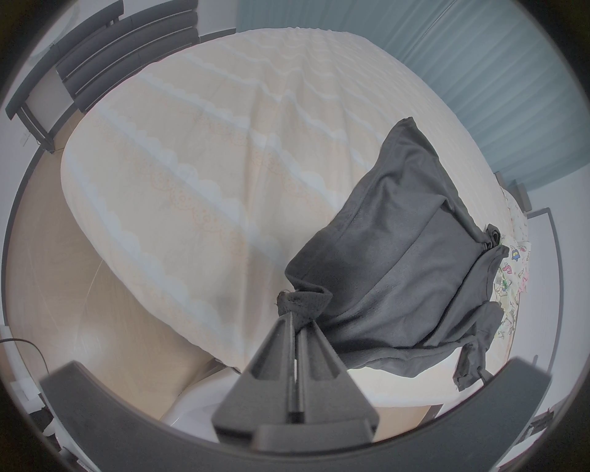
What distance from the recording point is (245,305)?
4.33 inches

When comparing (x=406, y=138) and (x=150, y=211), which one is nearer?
(x=150, y=211)

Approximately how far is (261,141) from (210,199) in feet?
0.246

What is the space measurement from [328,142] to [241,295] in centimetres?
17.4

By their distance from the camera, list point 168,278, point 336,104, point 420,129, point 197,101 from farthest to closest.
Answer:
point 420,129
point 336,104
point 197,101
point 168,278

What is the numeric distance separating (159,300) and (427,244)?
0.914ft

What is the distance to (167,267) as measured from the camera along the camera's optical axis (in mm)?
100

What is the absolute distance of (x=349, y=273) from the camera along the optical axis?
120 millimetres

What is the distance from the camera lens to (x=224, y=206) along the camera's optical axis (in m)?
0.119

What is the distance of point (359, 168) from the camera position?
166mm

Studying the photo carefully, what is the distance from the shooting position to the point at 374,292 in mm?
124

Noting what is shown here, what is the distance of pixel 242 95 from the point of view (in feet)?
0.483

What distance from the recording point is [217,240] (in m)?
0.113

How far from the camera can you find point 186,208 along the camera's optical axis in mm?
111

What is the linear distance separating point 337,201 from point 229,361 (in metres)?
0.173

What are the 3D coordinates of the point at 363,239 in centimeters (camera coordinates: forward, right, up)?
(12.9, 5.9, -0.3)

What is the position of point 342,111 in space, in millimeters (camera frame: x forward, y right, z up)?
(180, 66, 171)

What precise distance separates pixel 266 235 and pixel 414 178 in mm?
213

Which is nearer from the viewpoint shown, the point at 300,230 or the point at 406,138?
the point at 300,230

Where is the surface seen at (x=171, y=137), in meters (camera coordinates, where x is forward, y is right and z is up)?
(0.116, -0.120, 0.096)

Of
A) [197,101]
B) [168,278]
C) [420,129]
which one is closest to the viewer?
[168,278]

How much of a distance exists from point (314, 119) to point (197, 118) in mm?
132
